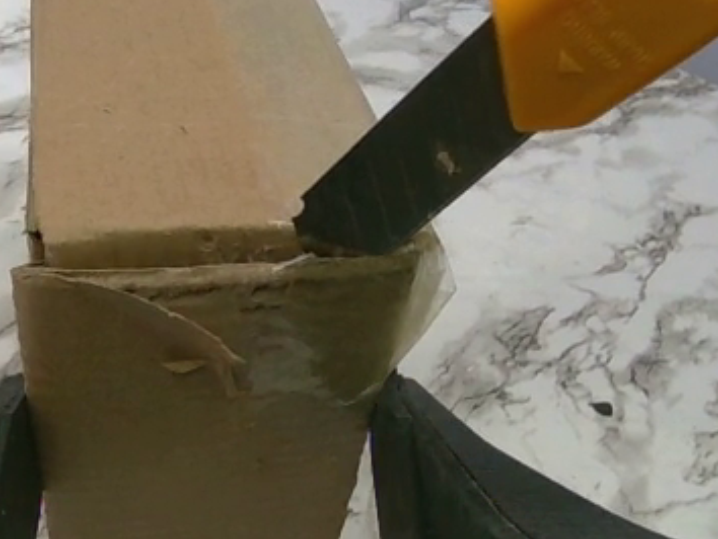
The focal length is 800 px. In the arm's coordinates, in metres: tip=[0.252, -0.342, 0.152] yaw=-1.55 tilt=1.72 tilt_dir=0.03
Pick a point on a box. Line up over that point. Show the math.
Box: at (207, 363)
Going straight down, the gripper lands at: (208, 398)
Offset right in the image ≈ 0.000 m
Offset up in the image ≈ -0.011 m (measured parallel to the ground, though from here the point appears above the landing spot)
Image right, in the arm's axes = (cos(yaw), sin(yaw)) = (cos(-1.55), sin(-1.55)) = (0.021, -1.000)
Image up, in the arm's axes = (-sin(yaw), cos(yaw)) = (1.000, 0.021)
Move = offset right * image right + offset up * image up = 0.000 * (0.021, -1.000) + (-0.011) * (1.000, 0.021) = (-0.011, 0.000) m
Goal = tip + move = (0.252, -0.342) + (-0.011, 0.000) = (0.241, -0.342) m
Distance to move = sqrt((-0.011)^2 + 0.000^2) = 0.011 m
Lined up to begin with (within 0.02 m)? 0.011 < 0.02, so yes
